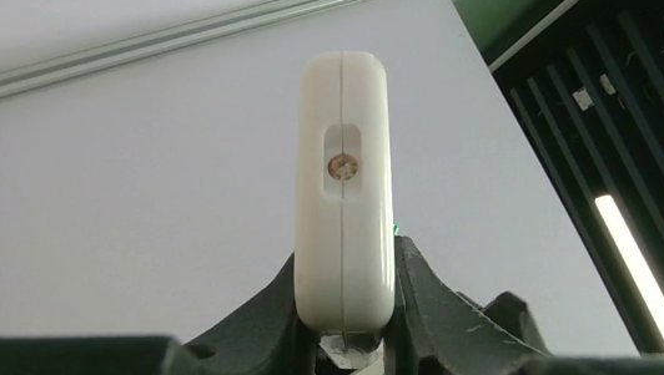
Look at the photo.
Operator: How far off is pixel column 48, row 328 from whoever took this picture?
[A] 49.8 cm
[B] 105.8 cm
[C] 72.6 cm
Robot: [C] 72.6 cm
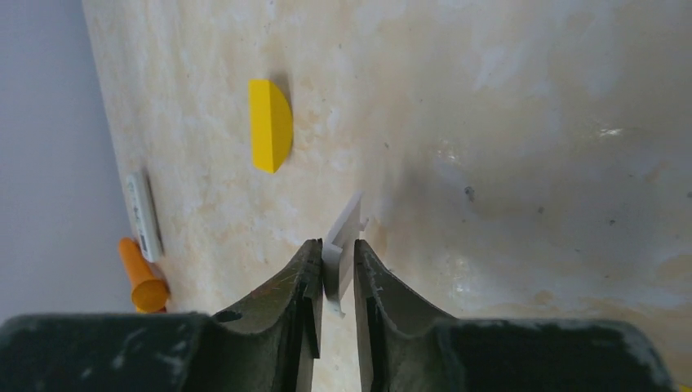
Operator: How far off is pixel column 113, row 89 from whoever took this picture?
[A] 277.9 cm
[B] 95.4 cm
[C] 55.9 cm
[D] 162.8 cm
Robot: [C] 55.9 cm
